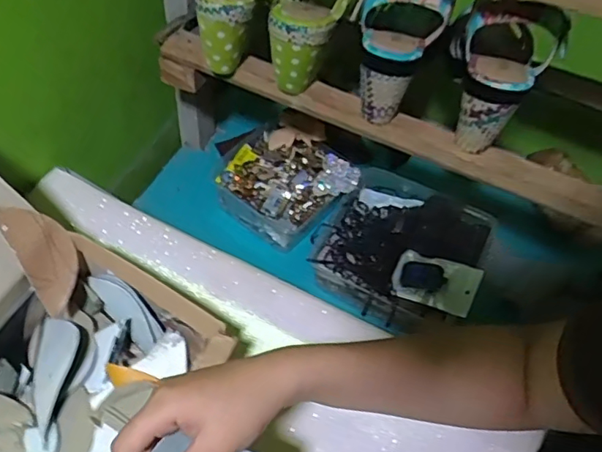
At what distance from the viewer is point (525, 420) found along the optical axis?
1.298ft

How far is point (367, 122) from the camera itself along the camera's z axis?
0.60 meters

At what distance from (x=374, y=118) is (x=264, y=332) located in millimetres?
249

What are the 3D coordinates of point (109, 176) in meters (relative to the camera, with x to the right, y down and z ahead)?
(-0.288, -0.075, 0.814)

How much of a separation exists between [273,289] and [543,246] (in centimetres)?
40.5

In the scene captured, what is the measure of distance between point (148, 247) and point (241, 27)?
0.819ft

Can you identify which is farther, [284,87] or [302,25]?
[284,87]

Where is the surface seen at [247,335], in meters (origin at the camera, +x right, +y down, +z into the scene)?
(-0.056, 0.115, 0.573)

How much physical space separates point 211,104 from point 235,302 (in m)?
0.44

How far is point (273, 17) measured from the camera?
0.55 metres

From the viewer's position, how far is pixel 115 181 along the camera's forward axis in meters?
0.83

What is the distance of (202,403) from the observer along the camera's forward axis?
31.7 centimetres

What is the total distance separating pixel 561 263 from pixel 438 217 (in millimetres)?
180

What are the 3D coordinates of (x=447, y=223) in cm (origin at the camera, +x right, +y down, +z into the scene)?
(19.1, -0.2, 76.4)

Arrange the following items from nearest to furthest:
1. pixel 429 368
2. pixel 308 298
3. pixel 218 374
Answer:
pixel 218 374, pixel 429 368, pixel 308 298

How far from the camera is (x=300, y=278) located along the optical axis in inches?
30.10

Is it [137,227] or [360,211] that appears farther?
[360,211]

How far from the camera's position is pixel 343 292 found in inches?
28.61

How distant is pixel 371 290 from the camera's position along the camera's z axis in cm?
70.6

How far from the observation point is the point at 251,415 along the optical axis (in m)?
0.33

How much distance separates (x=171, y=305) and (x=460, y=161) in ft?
1.07

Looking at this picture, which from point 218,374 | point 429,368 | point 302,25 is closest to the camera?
point 218,374

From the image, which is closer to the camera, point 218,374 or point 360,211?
point 218,374
